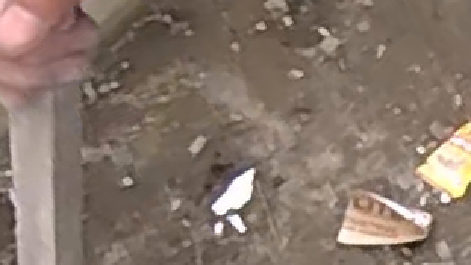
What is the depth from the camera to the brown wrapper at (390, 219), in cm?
156.9
